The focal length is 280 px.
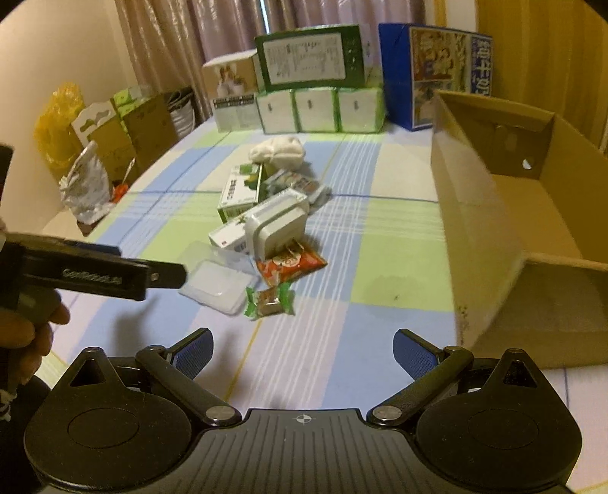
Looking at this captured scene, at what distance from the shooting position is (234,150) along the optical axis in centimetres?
53.9

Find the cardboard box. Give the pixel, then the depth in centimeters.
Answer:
[505, 212], 12.4 centimeters

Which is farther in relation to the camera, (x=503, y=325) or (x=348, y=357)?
(x=348, y=357)

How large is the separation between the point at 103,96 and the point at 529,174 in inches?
84.84

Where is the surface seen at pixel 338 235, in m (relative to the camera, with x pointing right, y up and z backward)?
(0.041, 0.031, -0.325)

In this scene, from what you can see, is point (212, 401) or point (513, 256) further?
point (513, 256)

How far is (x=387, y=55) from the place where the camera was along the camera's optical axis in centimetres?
43.1

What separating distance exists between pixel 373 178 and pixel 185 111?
1.432 m

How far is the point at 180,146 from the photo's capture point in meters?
0.621

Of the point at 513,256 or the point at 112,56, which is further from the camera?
the point at 112,56

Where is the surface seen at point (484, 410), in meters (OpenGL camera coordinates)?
(0.043, -0.035, -0.051)

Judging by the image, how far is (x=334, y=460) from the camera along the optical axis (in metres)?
0.044

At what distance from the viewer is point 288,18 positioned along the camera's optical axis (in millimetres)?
1045

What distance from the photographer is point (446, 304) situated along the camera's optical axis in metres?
0.239

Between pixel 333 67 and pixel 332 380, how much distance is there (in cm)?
49.9

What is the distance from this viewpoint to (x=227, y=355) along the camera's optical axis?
0.779ft

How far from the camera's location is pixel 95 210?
36.97 inches

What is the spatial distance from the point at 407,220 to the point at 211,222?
0.259 meters
